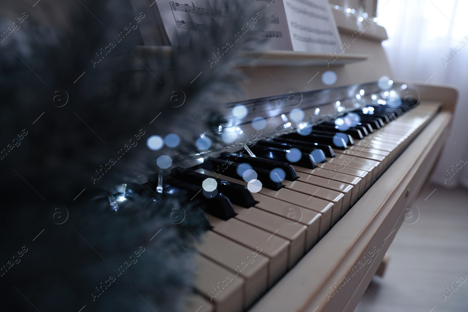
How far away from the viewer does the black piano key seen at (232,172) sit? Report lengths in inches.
12.7
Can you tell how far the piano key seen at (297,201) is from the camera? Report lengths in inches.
11.0
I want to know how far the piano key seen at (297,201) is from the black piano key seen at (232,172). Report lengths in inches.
2.9
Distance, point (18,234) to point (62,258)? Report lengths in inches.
0.7
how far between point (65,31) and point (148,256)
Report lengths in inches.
3.6
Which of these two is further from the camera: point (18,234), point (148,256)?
point (148,256)
